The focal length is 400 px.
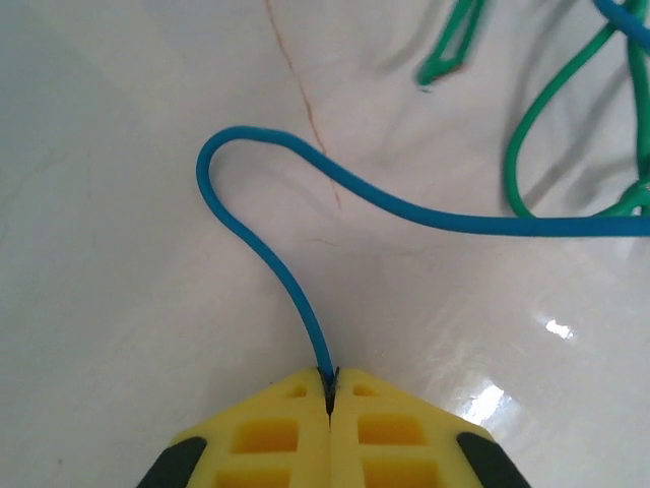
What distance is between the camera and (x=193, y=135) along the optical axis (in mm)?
98

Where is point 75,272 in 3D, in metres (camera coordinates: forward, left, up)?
(0.096, 0.060, -0.007)

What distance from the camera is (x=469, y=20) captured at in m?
0.102

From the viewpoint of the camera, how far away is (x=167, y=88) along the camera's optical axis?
9.9cm

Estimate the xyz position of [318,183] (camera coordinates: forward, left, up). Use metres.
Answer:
(0.098, 0.002, 0.015)

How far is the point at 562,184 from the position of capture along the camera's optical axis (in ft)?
0.326

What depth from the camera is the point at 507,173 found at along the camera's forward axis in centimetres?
9.9

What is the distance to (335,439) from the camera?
0.205 ft

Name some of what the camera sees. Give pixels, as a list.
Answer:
- green cable (511,173)

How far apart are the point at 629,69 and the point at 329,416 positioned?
0.112m

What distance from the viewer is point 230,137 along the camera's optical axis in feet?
0.322

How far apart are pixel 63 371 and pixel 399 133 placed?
100mm

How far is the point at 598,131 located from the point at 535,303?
0.047m

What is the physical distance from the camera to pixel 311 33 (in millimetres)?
101
